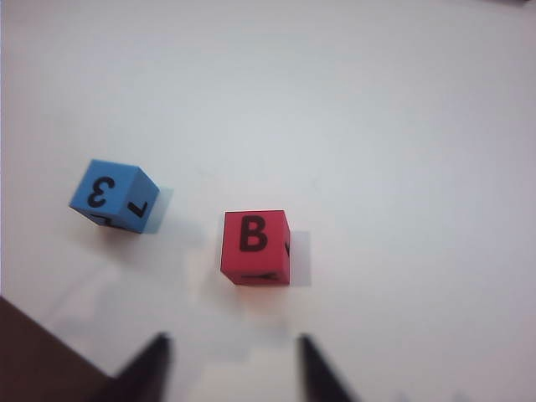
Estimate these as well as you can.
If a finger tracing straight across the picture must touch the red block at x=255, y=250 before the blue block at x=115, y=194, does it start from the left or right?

right

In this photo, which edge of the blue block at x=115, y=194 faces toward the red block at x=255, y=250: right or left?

right

